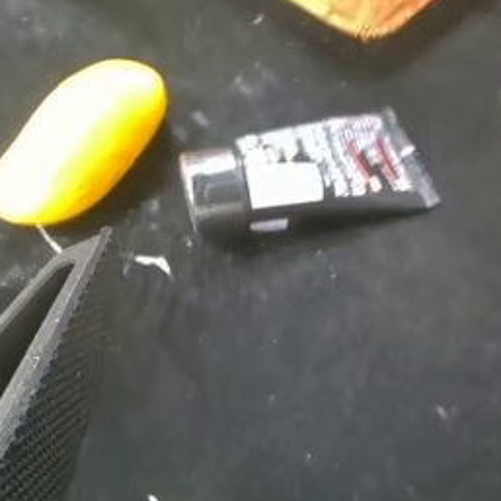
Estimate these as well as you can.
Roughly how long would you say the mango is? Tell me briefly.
Around 120 millimeters, longest side.
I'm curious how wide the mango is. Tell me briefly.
It's about 63 millimeters across.
